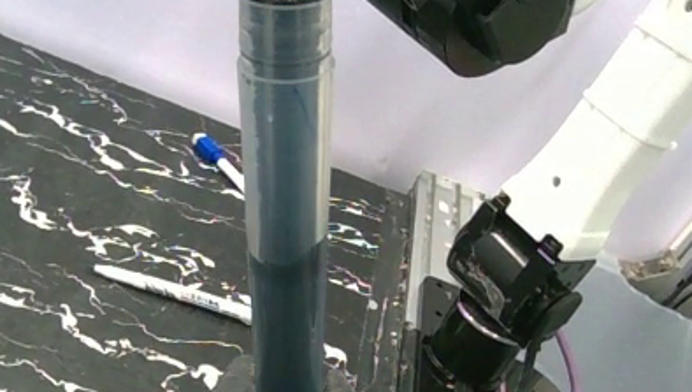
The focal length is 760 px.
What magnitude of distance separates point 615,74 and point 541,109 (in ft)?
1.050

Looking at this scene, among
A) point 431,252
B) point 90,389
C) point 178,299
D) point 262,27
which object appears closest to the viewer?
point 262,27

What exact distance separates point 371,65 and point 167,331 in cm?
37.7

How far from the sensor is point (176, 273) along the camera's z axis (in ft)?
1.841

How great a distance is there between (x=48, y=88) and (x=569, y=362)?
1.729 ft

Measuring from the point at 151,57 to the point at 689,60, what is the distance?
0.527 m

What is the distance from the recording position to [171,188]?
0.648m

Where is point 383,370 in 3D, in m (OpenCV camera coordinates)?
(0.028, 0.131, 0.562)

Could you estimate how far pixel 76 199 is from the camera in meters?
0.587

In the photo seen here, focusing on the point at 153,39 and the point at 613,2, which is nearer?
the point at 613,2

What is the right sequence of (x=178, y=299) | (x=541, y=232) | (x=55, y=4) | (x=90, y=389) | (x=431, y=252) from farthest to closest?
1. (x=55, y=4)
2. (x=431, y=252)
3. (x=178, y=299)
4. (x=541, y=232)
5. (x=90, y=389)

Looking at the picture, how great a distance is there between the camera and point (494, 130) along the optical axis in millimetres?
804

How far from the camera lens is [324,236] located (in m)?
0.090

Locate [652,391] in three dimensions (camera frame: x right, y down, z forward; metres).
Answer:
(0.272, 0.174, 0.674)

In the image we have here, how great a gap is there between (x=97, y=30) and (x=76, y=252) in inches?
12.91

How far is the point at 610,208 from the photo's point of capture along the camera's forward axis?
0.486m

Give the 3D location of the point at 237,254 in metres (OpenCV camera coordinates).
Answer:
(-0.087, 0.047, 0.608)

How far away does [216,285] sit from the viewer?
56.8 centimetres

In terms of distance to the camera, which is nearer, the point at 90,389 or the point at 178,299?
the point at 90,389

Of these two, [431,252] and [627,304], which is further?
[627,304]

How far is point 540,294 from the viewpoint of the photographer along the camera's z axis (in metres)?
0.499

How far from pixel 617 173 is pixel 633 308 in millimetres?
364

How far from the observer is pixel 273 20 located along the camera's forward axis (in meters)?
0.074
